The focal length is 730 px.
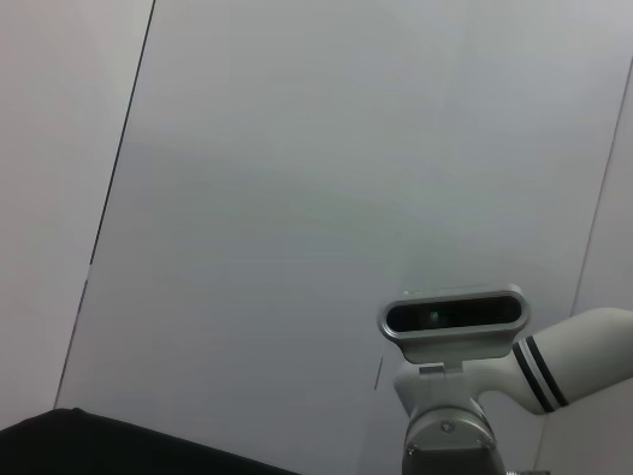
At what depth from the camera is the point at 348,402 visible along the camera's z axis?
2.815ft

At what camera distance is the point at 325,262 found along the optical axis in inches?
34.20

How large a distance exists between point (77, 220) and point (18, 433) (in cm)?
24.6

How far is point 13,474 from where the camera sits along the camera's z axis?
0.72m

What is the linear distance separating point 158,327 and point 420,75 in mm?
435

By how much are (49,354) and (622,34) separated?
2.490 ft

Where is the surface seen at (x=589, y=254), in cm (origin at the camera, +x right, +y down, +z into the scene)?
(30.4, 1.9, 83.4)

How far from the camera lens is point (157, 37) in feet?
2.94

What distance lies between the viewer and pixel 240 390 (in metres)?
0.87

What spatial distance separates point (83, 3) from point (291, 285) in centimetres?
39.0

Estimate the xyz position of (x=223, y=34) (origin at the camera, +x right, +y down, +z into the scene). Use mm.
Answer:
(-114, -249, 890)

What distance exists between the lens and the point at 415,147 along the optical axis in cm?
86.2

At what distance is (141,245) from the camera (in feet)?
2.92

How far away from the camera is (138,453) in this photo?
839 millimetres
